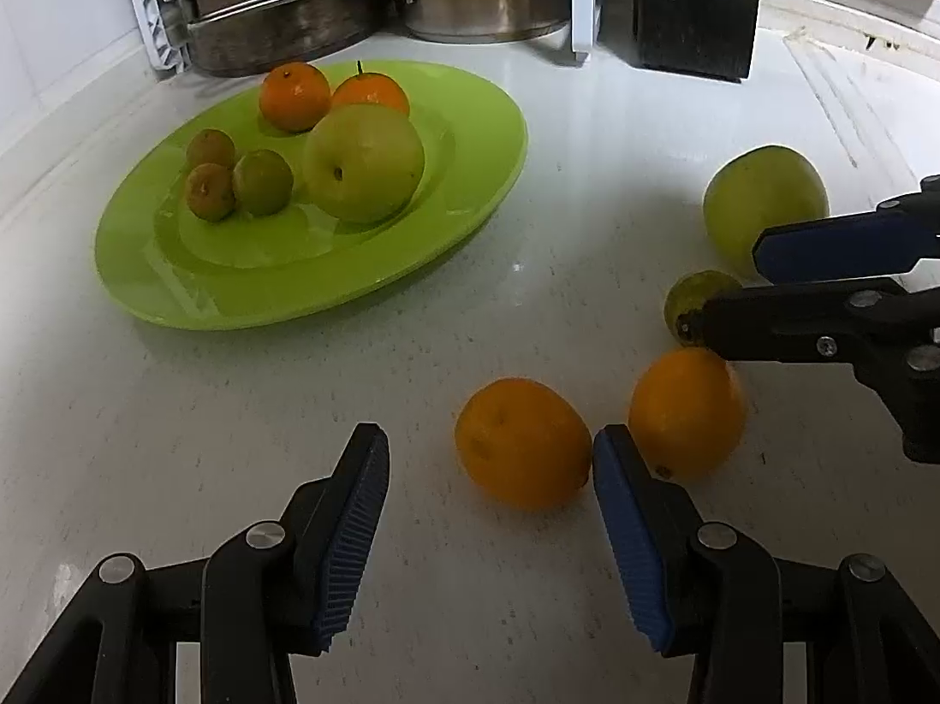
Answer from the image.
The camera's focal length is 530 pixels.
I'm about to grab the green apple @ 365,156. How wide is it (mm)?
Around 48 millimeters
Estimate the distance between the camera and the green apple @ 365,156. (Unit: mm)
Around 187 millimeters
